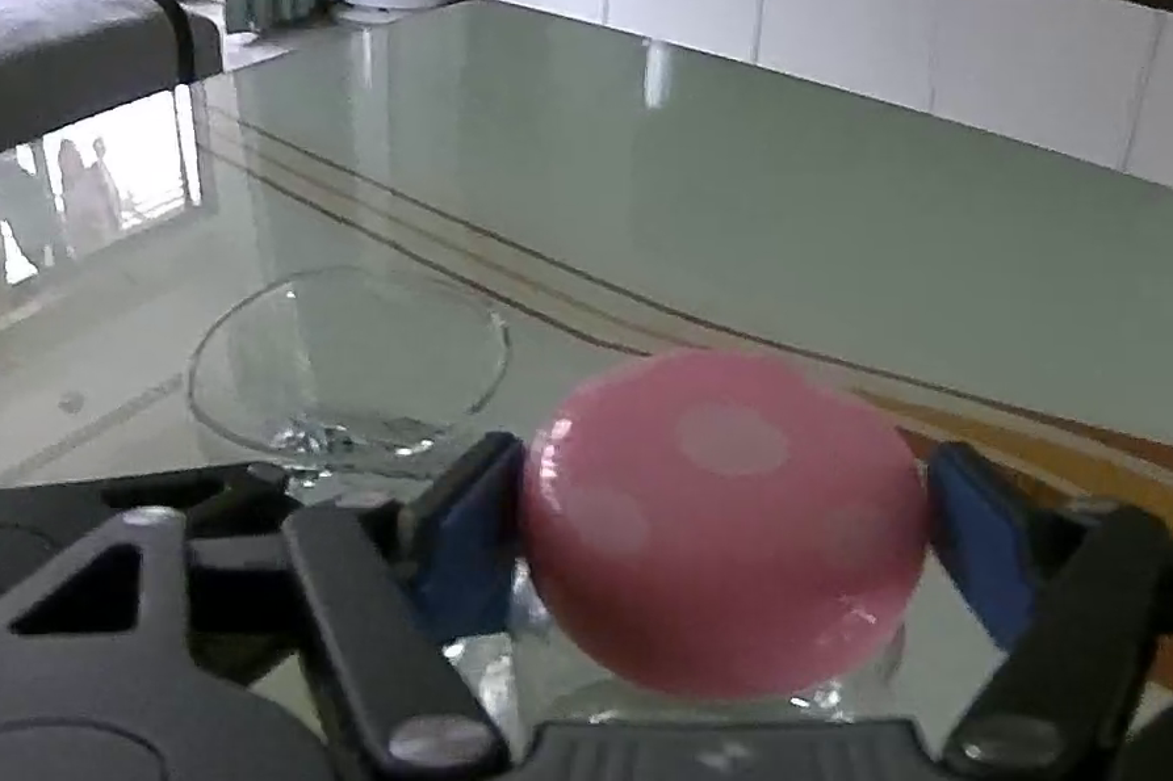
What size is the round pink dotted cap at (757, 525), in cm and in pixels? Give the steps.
Real span ≈ 5.3 cm
Edge pixels: (524, 525), (926, 525)
Span in the image = 926 − 524 = 402 px
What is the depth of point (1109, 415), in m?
0.407
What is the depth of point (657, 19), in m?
2.033
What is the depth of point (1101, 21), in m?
1.562
